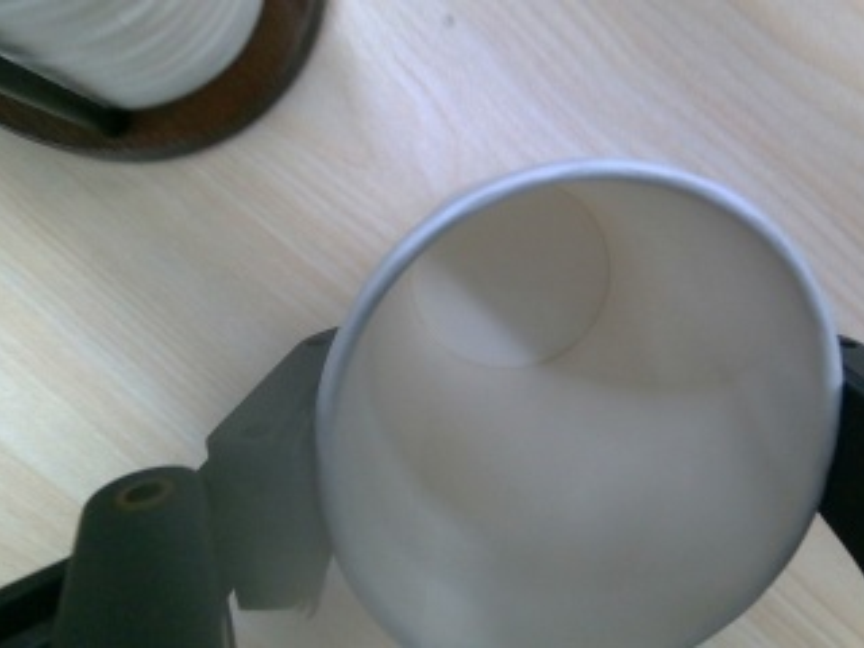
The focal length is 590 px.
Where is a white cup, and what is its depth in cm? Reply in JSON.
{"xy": [579, 398], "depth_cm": 12.4}
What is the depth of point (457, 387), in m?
0.123
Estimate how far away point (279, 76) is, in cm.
15.3
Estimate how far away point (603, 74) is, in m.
0.171
